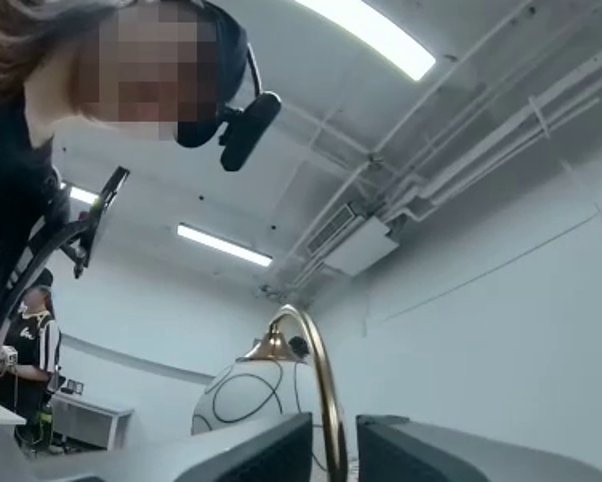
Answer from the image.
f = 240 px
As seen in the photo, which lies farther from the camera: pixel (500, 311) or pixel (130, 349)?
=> pixel (130, 349)
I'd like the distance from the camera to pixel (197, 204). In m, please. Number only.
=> 3.31
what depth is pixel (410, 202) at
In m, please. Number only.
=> 2.21
